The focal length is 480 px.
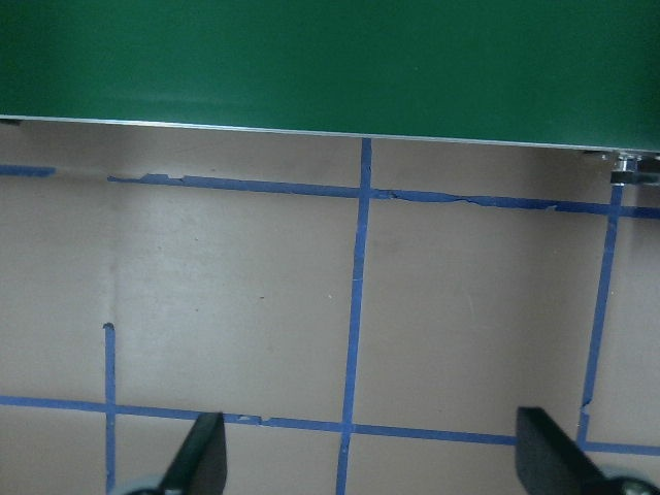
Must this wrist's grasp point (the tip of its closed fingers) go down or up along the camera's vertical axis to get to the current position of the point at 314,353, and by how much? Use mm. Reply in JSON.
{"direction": "down", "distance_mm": 49}

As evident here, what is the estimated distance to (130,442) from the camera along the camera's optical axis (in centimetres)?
50.4

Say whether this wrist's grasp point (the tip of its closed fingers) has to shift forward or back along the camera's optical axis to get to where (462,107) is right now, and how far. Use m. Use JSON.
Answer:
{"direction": "forward", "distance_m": 0.217}

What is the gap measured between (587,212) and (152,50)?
411mm

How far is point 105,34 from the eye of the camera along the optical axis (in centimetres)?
38.1

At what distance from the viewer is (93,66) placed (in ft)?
1.26

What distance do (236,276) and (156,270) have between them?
8.1 centimetres

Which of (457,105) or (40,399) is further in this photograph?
(40,399)

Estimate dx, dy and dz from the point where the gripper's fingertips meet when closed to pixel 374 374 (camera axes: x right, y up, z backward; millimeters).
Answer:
(31, -71, -324)

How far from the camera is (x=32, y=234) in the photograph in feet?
1.57

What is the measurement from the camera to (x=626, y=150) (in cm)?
37.6

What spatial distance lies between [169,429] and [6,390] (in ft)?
0.58

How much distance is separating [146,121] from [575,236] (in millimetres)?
399

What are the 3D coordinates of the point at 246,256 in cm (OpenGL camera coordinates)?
(-8.4, -0.8, -47.3)

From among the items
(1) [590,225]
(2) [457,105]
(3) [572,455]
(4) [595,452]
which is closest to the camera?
(3) [572,455]

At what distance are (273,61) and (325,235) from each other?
0.545 ft

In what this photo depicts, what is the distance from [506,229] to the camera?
0.46 metres

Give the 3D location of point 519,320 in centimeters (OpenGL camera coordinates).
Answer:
(18.3, -7.1, -47.0)

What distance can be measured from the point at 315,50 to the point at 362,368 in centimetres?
30.0

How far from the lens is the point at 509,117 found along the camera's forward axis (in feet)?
1.23

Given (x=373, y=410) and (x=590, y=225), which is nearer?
(x=590, y=225)

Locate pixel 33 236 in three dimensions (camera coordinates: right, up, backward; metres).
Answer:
(-0.299, 0.011, -0.479)

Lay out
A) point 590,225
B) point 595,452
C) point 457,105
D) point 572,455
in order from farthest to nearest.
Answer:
point 595,452 → point 590,225 → point 457,105 → point 572,455

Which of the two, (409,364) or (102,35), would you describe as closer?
(102,35)

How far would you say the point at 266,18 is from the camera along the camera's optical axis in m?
0.38

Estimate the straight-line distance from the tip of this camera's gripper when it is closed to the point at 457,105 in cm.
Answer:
28.8

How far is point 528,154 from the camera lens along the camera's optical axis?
1.472ft
